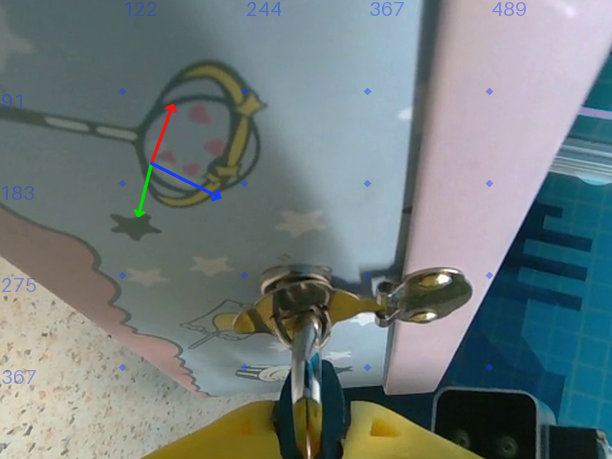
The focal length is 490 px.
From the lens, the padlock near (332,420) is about 3 in away.
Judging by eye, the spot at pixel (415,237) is 3 in from the camera.
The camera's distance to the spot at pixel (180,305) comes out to 3 in.
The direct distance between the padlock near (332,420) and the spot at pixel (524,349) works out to 26 in.
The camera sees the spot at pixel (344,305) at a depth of 3 in.
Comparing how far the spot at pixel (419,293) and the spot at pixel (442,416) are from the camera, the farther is the spot at pixel (442,416).
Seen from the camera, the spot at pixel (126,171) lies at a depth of 2 in.
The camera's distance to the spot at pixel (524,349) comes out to 25 in.
